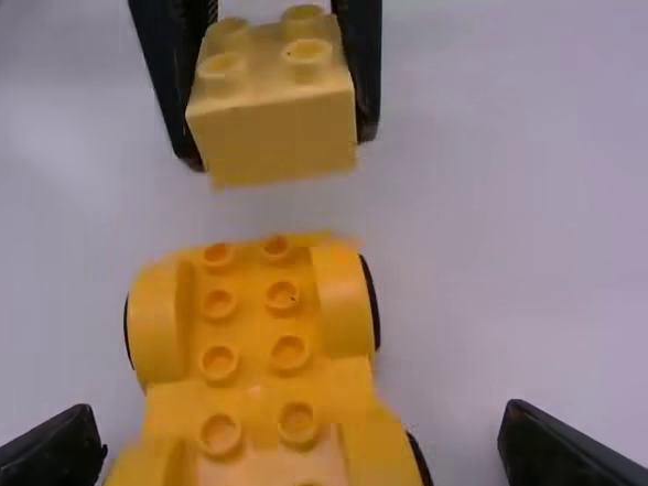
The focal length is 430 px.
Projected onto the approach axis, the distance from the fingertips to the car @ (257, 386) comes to 5 mm.
